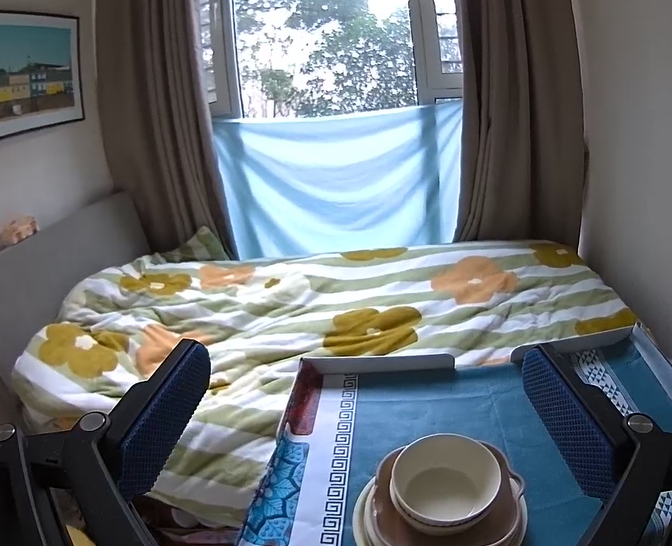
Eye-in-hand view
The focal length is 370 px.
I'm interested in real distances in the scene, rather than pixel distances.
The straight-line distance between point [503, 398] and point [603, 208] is 1101 millimeters.
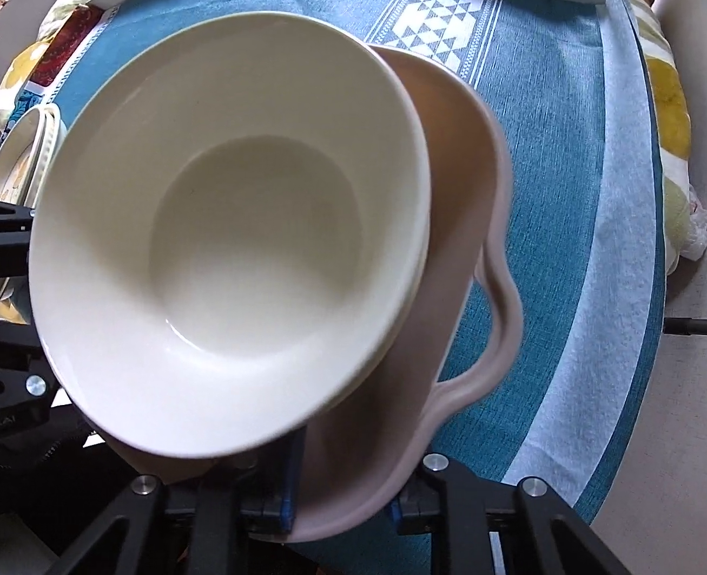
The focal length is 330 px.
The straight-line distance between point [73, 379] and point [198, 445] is 42 millimeters.
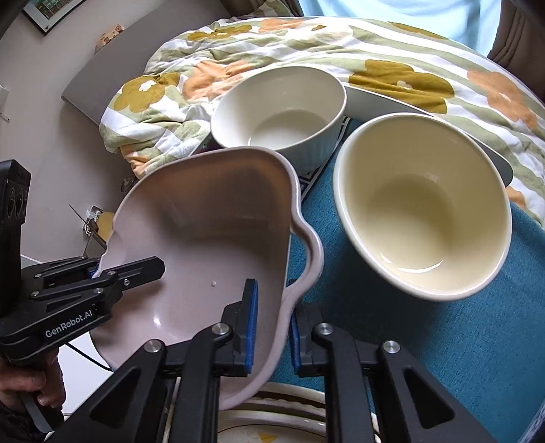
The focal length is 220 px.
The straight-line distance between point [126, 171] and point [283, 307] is 1332 millimeters.
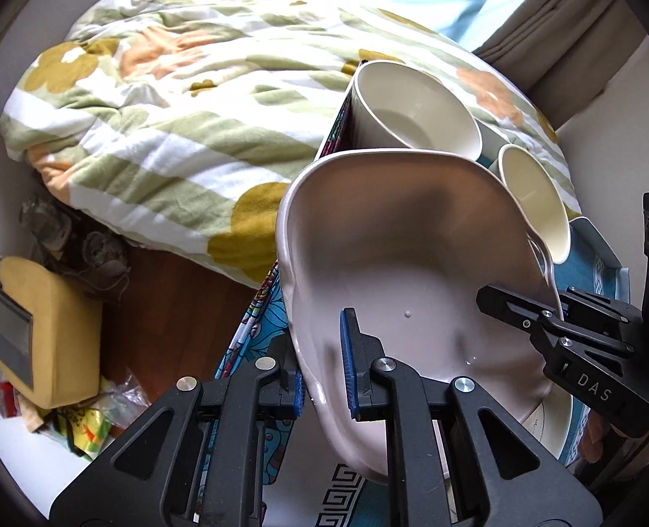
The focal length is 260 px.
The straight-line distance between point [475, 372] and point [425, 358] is 41 millimeters.
